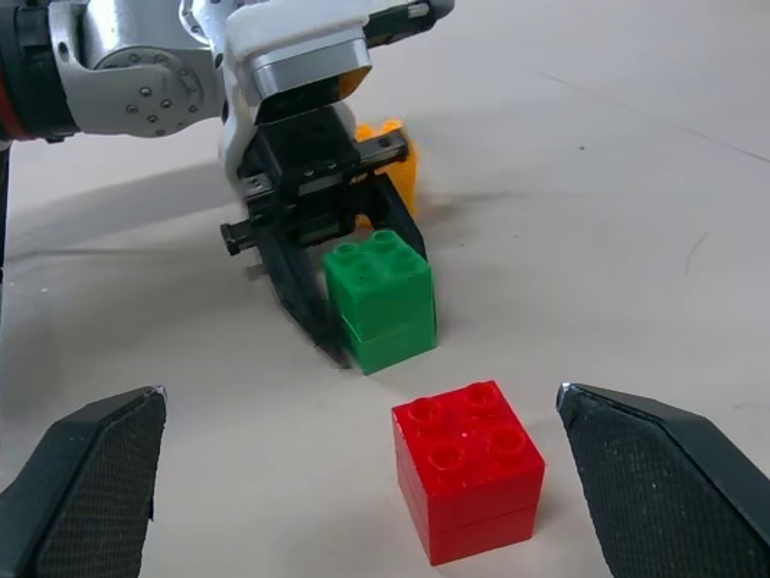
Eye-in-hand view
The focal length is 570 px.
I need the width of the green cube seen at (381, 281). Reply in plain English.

The real-world width of the green cube seen at (381, 281) is close to 38 millimetres.

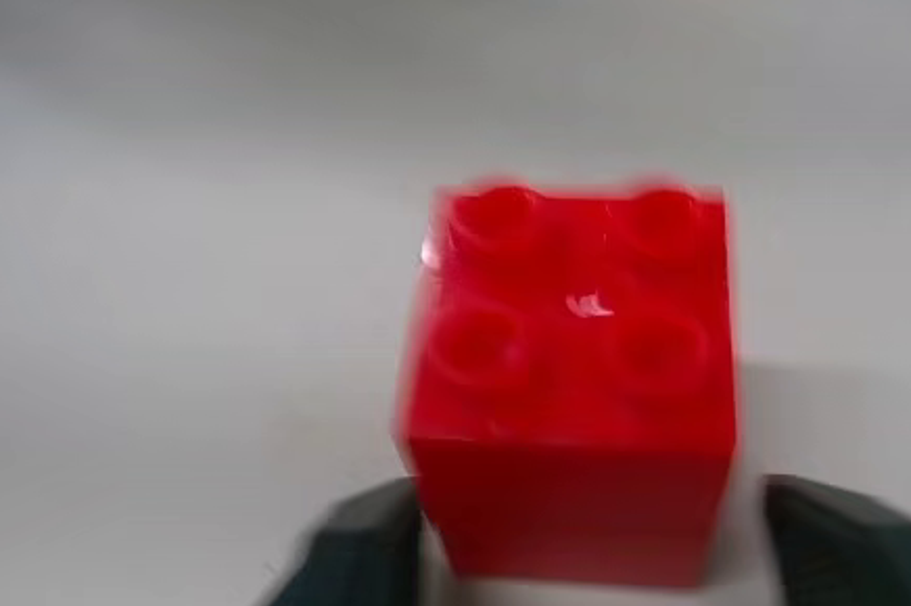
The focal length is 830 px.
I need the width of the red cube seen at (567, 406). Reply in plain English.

The real-world width of the red cube seen at (567, 406) is close to 32 millimetres.

